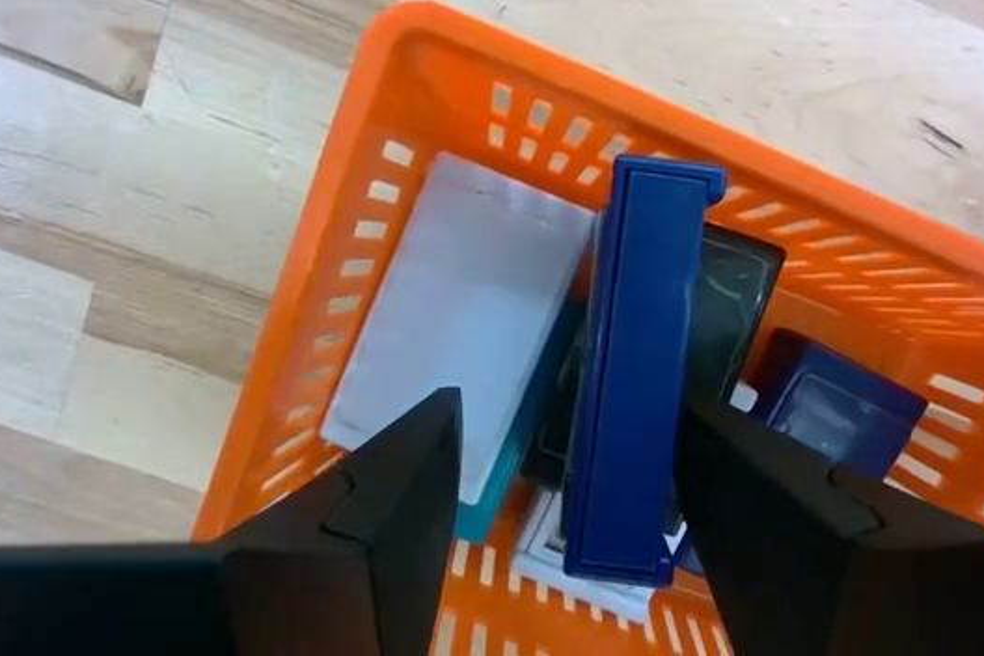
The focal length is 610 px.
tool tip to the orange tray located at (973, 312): 8.4 cm
